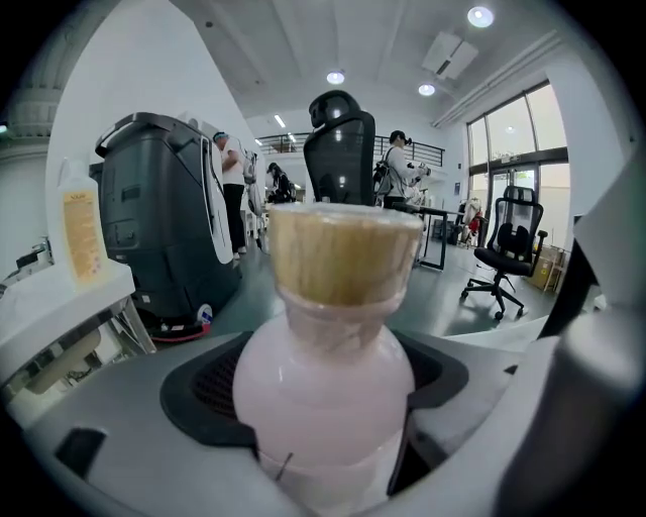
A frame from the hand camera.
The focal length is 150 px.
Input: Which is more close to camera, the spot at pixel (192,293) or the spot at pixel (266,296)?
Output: Of the spot at pixel (192,293) and the spot at pixel (266,296), the one in front from the camera's view is the spot at pixel (192,293).
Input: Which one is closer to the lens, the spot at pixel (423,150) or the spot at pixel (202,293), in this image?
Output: Of the spot at pixel (202,293) and the spot at pixel (423,150), the one nearer the lens is the spot at pixel (202,293).
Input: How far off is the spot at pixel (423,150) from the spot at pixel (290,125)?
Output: Measured in 3D, the distance from the spot at pixel (290,125) to the spot at pixel (423,150) is 545.4 centimeters.
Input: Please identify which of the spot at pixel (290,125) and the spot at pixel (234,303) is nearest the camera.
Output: Between the spot at pixel (290,125) and the spot at pixel (234,303), the one that comes first in depth is the spot at pixel (234,303).
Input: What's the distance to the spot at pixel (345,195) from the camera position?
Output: The depth of the spot at pixel (345,195) is 71.5 centimeters.
